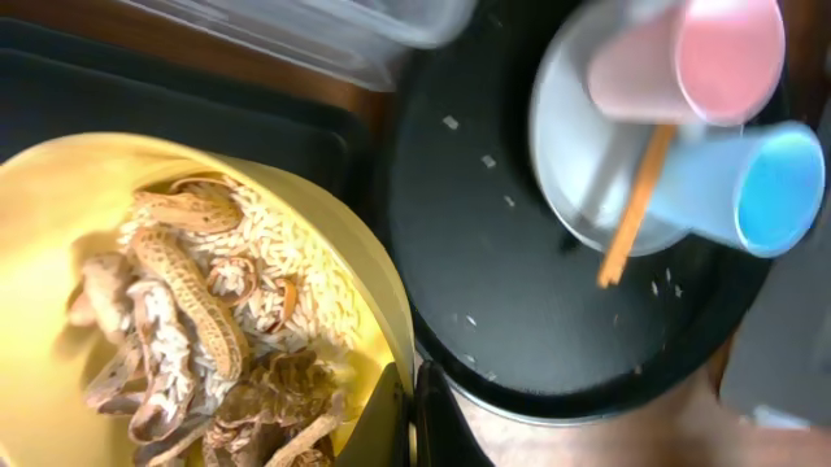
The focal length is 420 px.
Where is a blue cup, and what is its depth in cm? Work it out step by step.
Position in the image: (714, 182)
Edges: (721, 243), (762, 128)
Size in the image = sqrt((762 - 721)^2 + (243 - 128)^2) = 122 px
True size: about 7.3 cm
Distance = focal length * true size / size in the image = 420 * 7.3 / 122 = 25.1 cm
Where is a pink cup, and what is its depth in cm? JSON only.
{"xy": [688, 69], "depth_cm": 22.9}
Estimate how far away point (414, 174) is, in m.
0.28
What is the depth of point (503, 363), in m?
0.33
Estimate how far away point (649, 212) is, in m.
0.33
